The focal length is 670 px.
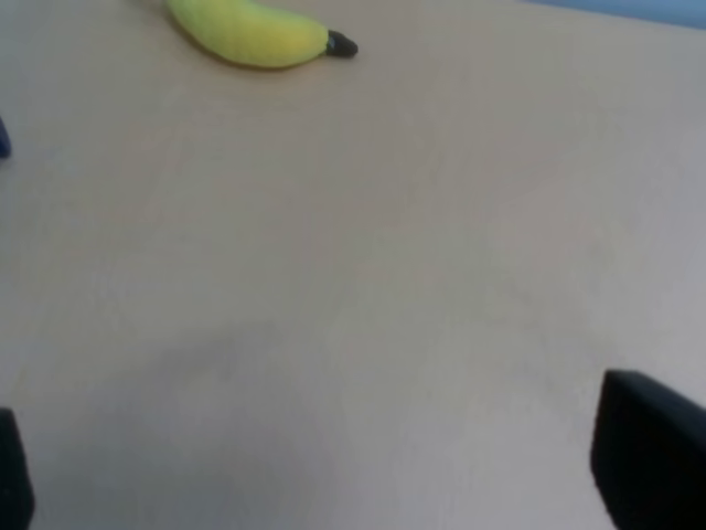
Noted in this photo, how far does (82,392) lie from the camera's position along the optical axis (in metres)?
0.404

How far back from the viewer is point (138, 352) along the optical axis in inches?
16.51

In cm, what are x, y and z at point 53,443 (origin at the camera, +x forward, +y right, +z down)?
(38.7, -17.3, 9.3)

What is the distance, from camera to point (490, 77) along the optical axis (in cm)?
56.8

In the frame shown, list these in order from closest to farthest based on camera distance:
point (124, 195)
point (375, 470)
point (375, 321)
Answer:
point (375, 470) < point (375, 321) < point (124, 195)

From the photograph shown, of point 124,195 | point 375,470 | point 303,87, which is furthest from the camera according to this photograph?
point 303,87

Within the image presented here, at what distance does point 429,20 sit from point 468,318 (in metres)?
0.315

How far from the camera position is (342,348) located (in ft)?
1.381

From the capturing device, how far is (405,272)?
45.4 cm

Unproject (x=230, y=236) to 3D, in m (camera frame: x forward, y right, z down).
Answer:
(0.471, -0.090, -0.029)

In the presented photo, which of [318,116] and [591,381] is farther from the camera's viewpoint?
[318,116]

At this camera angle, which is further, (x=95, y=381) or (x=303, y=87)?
(x=303, y=87)

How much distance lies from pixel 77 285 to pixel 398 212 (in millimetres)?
222

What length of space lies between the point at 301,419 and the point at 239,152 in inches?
8.82

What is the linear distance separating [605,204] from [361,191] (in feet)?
0.575

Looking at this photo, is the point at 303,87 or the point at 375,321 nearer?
the point at 375,321

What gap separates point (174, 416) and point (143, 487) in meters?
0.042

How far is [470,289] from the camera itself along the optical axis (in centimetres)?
44.6

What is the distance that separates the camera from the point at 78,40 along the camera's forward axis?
0.595 meters

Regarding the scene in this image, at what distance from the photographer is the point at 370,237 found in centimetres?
47.1

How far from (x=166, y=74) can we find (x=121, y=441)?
0.320m

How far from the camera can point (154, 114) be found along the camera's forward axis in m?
0.541

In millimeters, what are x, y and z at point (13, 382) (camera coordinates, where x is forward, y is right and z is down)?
(408, -206, 62)
